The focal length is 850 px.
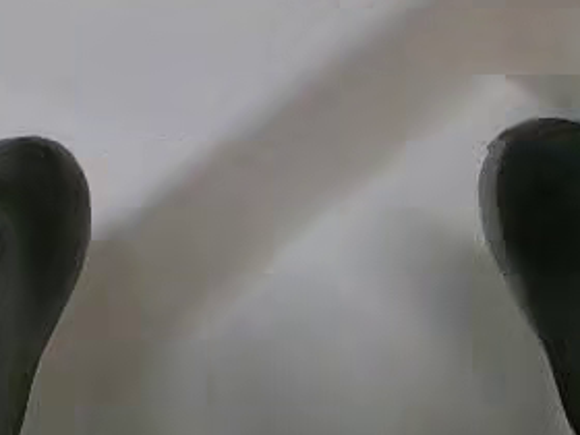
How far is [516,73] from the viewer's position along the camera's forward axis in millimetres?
133

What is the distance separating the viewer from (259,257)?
0.130m

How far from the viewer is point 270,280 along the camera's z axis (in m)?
0.128

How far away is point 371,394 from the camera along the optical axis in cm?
11.4

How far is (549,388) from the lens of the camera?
0.342 feet

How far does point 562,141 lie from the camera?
91mm

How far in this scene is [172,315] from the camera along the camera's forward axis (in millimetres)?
128

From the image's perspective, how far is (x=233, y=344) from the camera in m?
0.124

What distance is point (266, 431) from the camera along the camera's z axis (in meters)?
0.116
